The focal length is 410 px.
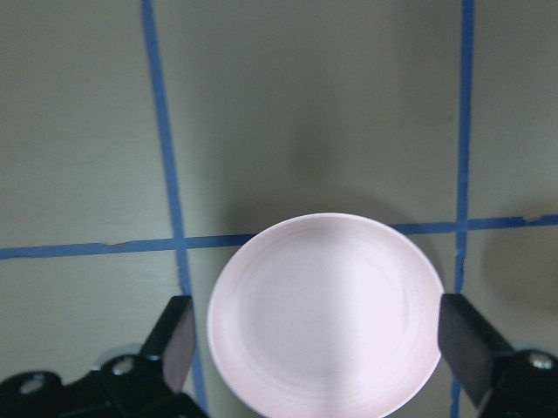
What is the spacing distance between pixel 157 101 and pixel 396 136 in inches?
7.57

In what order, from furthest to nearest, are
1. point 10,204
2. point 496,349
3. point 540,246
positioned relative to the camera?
point 540,246
point 10,204
point 496,349

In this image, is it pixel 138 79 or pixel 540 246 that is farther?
pixel 540 246

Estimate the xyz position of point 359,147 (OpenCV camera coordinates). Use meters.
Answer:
(0.060, -0.049, 0.333)

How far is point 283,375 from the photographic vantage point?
1.210 ft

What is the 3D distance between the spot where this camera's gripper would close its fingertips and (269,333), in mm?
217

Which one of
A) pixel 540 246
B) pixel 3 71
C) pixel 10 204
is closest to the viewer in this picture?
pixel 3 71

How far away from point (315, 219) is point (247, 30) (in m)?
0.15

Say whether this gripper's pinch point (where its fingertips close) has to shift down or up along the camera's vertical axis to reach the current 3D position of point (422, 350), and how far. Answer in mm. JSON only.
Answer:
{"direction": "down", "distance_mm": 86}

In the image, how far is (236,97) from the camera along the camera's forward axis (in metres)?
0.32

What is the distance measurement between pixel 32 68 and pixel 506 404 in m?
0.36

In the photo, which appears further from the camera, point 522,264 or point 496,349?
point 522,264

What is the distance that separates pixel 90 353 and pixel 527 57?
44.6 cm

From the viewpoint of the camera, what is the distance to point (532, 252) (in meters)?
0.36

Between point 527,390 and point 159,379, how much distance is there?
8.4 centimetres

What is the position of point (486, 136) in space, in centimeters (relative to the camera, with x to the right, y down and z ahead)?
(16.5, -5.8, 33.5)

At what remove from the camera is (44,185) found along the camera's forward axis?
1.085 feet

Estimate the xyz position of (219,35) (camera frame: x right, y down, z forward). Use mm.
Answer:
(-51, -131, 310)

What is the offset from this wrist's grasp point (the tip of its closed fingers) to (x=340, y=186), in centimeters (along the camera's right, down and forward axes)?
(3.4, -5.6, 18.0)

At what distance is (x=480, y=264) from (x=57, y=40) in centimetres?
39.1

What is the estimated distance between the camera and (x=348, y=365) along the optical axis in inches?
14.64

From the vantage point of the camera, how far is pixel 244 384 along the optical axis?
13.95 inches

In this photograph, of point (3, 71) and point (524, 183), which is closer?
point (3, 71)

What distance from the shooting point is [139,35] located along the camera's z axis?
308 mm

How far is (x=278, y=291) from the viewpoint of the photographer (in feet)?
1.16

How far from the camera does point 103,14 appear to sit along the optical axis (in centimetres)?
30.3

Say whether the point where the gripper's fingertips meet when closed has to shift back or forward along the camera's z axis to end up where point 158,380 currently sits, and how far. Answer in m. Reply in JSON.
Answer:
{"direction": "back", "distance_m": 0.061}
